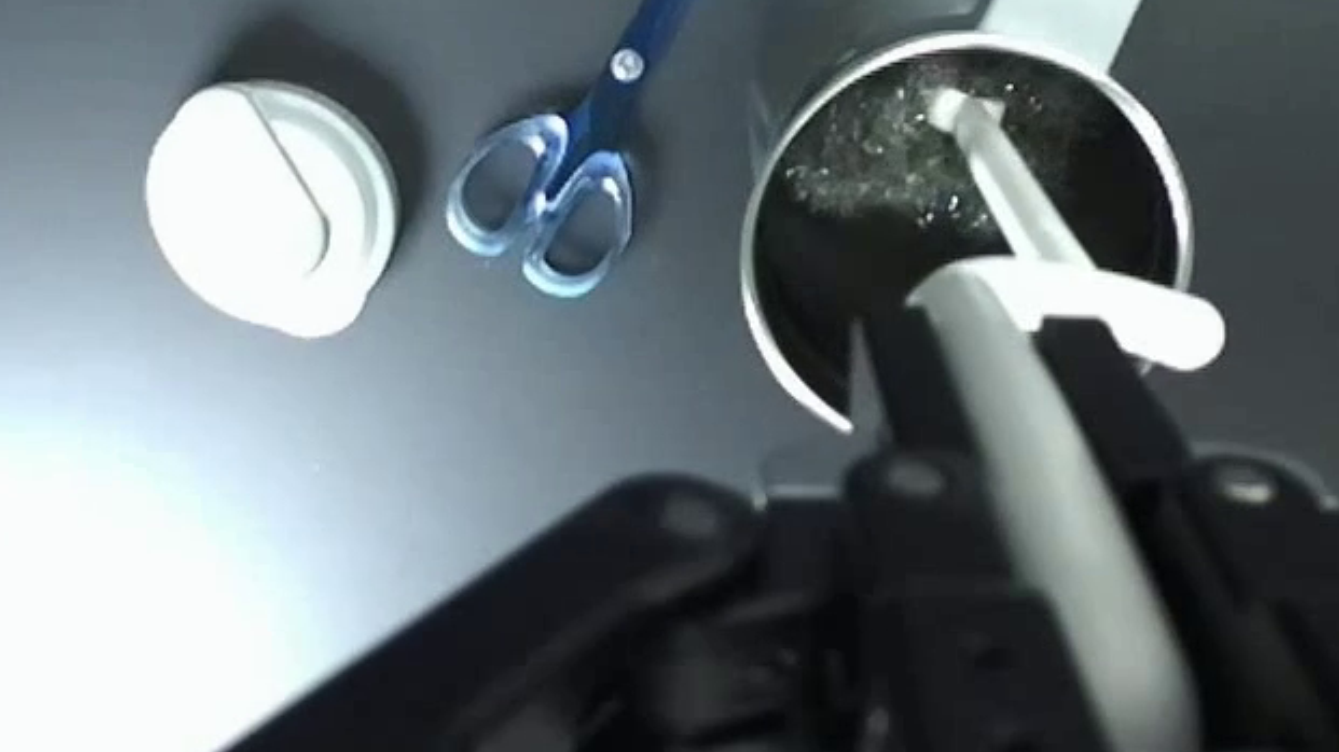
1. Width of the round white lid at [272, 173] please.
Maybe 8.7 cm.
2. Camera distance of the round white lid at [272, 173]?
I'd say 54.0 cm.
